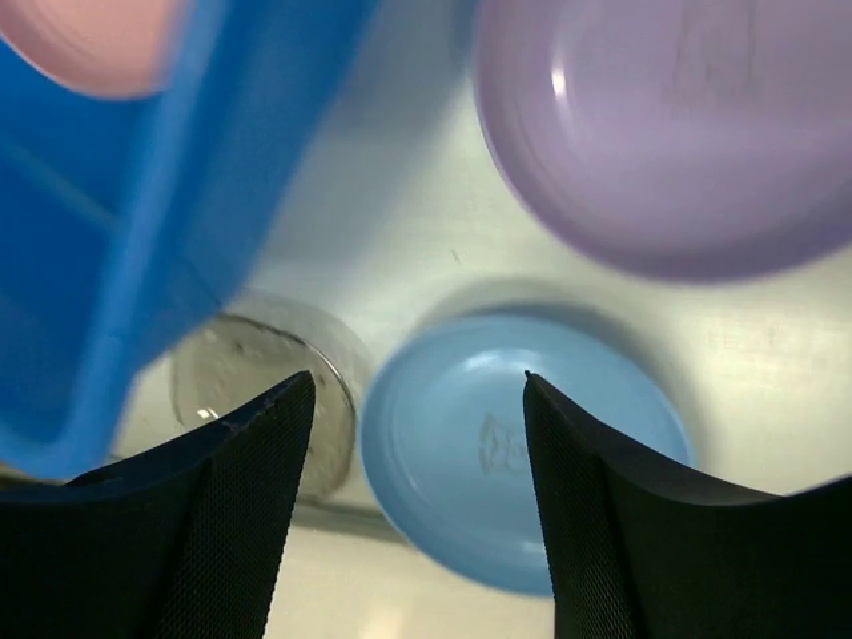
To set a sponge in the opposite half of the image from the part of the lavender plate located at 679,133, should the robot put it in the right or left half?
Answer: left
If the lavender plate located at 679,133 slid sideways at a constant speed, which way, right or left, would get it out of the photo sooner?
Answer: right
If the wrist turned the camera away from the grey speckled plate located at 260,373, would it be turning left or right?
Answer: right
